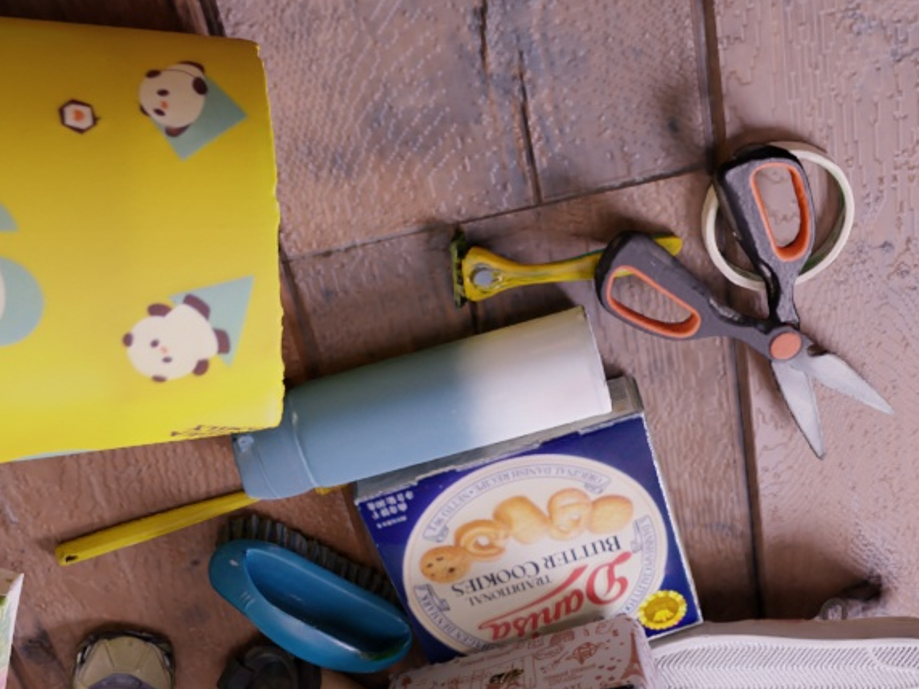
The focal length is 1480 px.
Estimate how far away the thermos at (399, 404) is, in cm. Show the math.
Opposite edges: (234, 462), (602, 359)
Physical size across the view ≈ 22.0 cm
Size in pixels = √((602 - 234)² + (462 - 359)²) = 382 px
Depth = focal length × physical size / size in pixels = 1480 × 22.0 / 382 = 85.2 cm
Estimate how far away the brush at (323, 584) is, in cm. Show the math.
Opposite edges: (215, 549), (407, 652)
Physical size across the view ≈ 13.6 cm
Size in pixels = √((407 - 215)² + (652 - 549)²) = 218 px
Depth = focal length × physical size / size in pixels = 1480 × 13.6 / 218 = 92.3 cm
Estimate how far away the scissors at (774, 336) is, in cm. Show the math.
Opposite edges: (726, 161), (892, 412)
Physical size across the view ≈ 17.4 cm
Size in pixels = √((892 - 726)² + (412 - 161)²) = 301 px
Depth = focal length × physical size / size in pixels = 1480 × 17.4 / 301 = 85.6 cm
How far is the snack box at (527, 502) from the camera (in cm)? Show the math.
Opposite edges: (393, 587), (668, 497)
Physical size across the view ≈ 18.3 cm
Size in pixels = √((668 - 393)² + (587 - 497)²) = 289 px
Depth = focal length × physical size / size in pixels = 1480 × 18.3 / 289 = 93.7 cm
